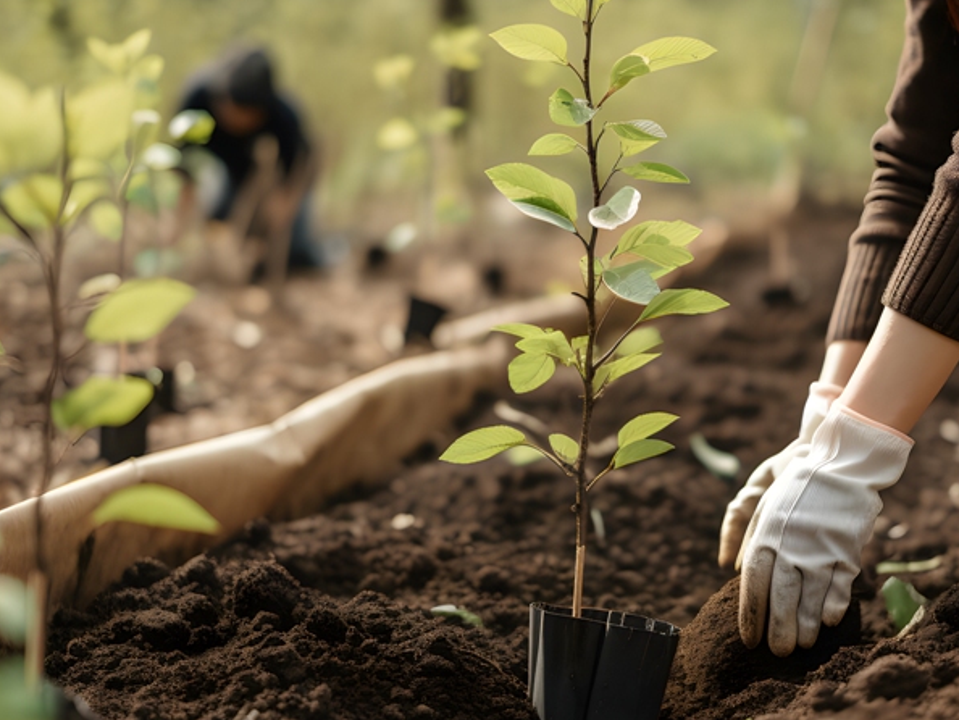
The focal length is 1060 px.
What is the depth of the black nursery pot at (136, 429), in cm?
207.2
